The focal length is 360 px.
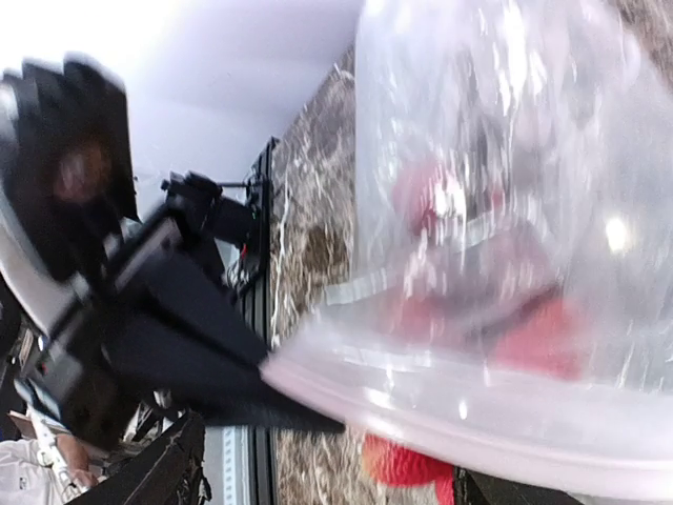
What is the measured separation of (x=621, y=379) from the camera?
4.01 inches

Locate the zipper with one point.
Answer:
(473, 416)

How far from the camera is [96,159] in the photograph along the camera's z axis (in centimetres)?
7.0

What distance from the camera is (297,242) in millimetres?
392

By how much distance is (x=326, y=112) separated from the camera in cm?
46.1

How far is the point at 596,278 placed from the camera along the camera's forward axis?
125mm

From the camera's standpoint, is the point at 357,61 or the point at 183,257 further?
the point at 357,61

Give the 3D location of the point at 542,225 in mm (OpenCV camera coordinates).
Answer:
(105, -13, 155)

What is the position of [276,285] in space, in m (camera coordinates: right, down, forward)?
(-0.057, 0.036, 0.401)

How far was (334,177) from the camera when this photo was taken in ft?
1.21

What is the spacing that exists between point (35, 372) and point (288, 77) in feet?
1.90

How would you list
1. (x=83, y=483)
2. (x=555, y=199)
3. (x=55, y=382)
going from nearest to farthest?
(x=55, y=382)
(x=555, y=199)
(x=83, y=483)

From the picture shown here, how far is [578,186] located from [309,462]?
0.838 ft

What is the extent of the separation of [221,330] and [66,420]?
0.197ft

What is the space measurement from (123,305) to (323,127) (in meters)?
0.39

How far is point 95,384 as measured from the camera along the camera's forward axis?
9.3cm

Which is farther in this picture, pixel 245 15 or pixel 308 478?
pixel 245 15

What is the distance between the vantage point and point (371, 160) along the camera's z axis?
0.30 meters
